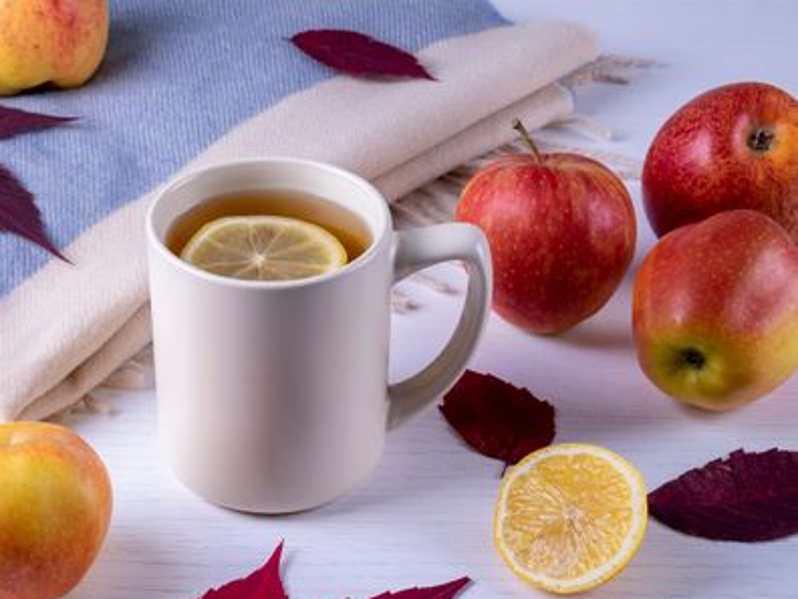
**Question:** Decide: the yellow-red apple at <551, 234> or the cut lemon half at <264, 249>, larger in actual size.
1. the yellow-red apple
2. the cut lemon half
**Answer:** 1. the yellow-red apple

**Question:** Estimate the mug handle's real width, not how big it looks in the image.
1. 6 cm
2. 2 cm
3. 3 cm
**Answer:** 3. 3 cm

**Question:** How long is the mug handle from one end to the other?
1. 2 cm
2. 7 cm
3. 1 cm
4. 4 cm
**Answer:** 2. 7 cm

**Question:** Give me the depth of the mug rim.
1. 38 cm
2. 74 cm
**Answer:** 2. 74 cm

